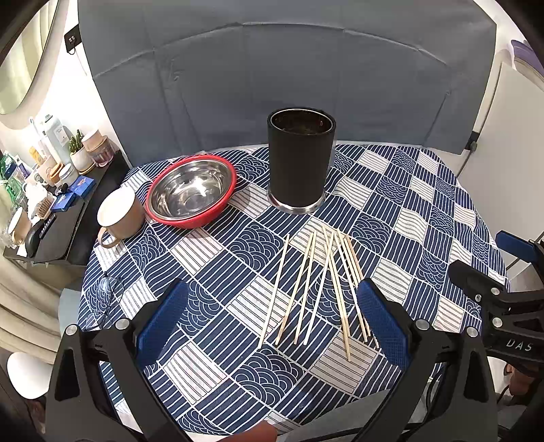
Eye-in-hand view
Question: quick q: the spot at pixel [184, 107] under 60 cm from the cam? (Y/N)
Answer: Y.

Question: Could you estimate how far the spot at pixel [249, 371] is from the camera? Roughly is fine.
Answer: 23 cm.

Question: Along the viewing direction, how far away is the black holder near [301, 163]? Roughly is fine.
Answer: 31 cm.

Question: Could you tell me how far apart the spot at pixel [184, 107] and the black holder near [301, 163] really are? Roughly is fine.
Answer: 32 cm.

